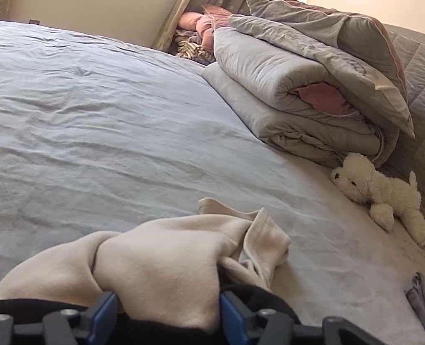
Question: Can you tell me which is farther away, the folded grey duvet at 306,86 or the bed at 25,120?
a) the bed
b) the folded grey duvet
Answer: b

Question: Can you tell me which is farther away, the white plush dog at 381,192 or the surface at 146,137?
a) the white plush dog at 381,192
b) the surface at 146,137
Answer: a

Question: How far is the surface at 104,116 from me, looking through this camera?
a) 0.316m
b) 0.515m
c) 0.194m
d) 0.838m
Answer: b

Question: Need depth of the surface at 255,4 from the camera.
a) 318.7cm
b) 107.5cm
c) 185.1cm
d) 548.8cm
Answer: b

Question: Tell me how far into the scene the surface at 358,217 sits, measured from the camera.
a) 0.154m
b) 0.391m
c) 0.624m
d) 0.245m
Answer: c

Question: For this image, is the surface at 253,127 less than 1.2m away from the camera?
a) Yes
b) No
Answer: a

